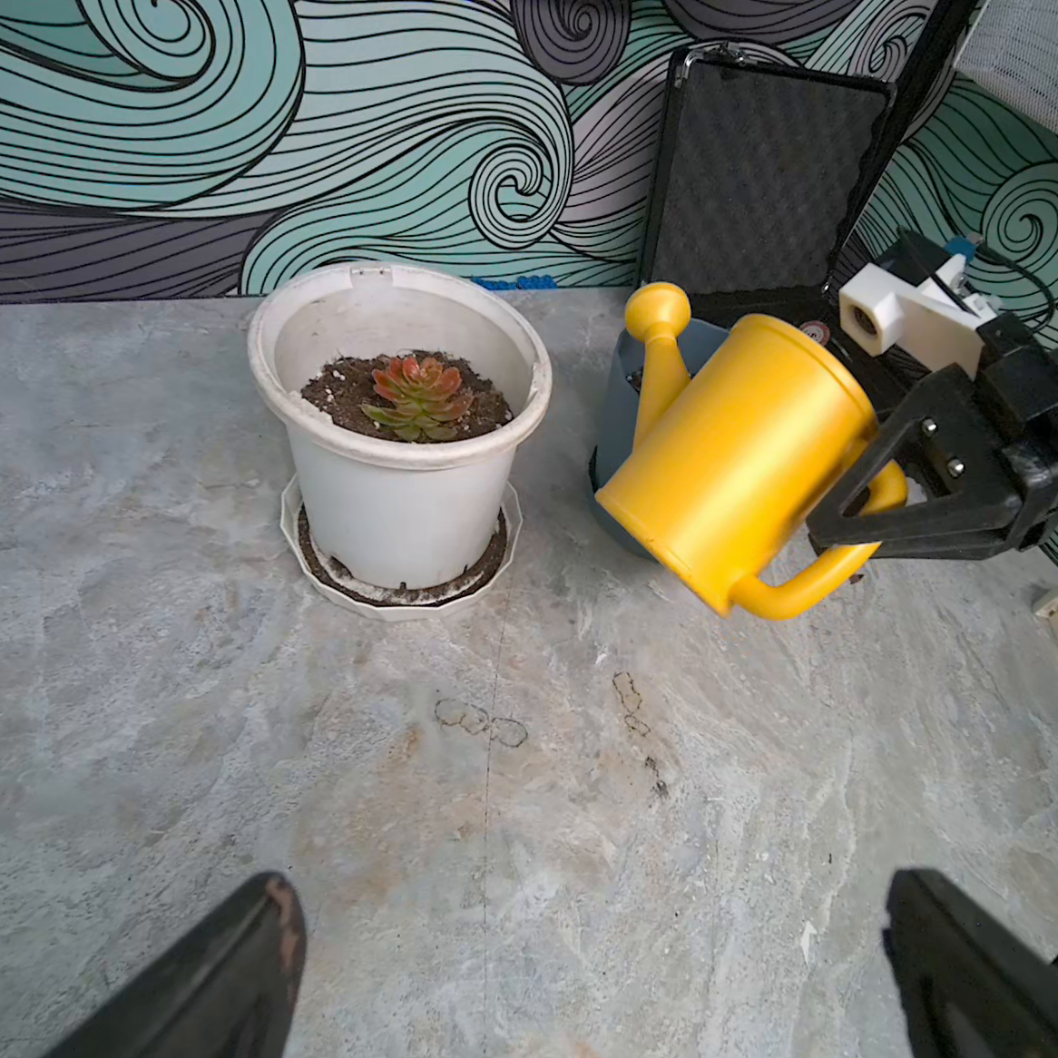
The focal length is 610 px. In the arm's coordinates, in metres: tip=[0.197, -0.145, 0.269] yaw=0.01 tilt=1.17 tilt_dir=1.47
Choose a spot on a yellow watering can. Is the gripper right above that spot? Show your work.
Yellow watering can: at (754, 433)
Where the gripper would land: (458, 1027)
Gap right in the picture ≈ 0.095 m
Gap up in the picture ≈ 0.200 m
Picture right, in the arm's axes = (cos(yaw), sin(yaw)) = (cos(0.01), sin(0.01)) = (1.000, 0.010)
Picture up, in the arm's axes = (-sin(yaw), cos(yaw)) = (-0.010, 1.000)
Move = gap right × picture right + gap up × picture up = 0.095 × (1.000, 0.010) + 0.200 × (-0.010, 1.000) = (0.093, 0.201) m
New position = tip + move = (0.197, -0.145) + (0.093, 0.201) = (0.290, 0.056) m
Distance to move = √(0.093² + 0.201²) = 0.221 m
Lined up (within 0.02 m)? 0.221 ≥ 0.02, so no
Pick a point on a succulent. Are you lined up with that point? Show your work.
Succulent: at (421, 391)
Where the gripper would land: (458, 1027)
Gap right in the picture ≈ -0.070 m
Gap up in the picture ≈ 0.288 m
Picture right, in the arm's axes = (cos(yaw), sin(yaw)) = (cos(0.01), sin(0.01)) = (1.000, 0.010)
Picture up, in the arm's axes = (-sin(yaw), cos(yaw)) = (-0.010, 1.000)
Move = gap right × picture right + gap up × picture up = -0.070 × (1.000, 0.010) + 0.288 × (-0.010, 1.000) = (-0.073, 0.287) m
New position = tip + move = (0.197, -0.145) + (-0.073, 0.287) = (0.124, 0.142) m
Distance to move = √((-0.073)² + 0.287²) = 0.296 m
Lined up (within 0.02 m)? 0.296 ≥ 0.02, so no
